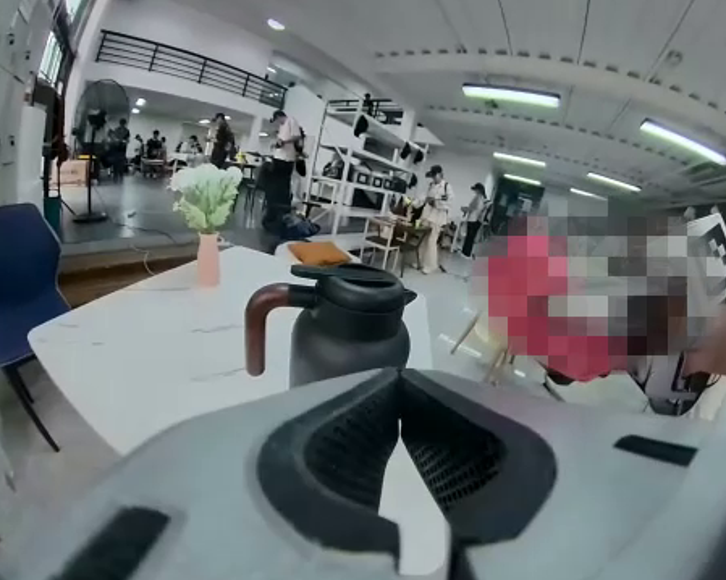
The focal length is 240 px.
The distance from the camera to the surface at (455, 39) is 1.69 m.
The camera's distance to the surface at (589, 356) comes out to 0.16 m.
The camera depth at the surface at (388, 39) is 2.02 m.
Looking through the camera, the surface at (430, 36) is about 1.76 m away.
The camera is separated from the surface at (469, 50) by 1.82 m.
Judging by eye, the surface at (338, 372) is 0.21 m from the camera.
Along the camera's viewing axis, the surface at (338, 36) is 2.04 m out.
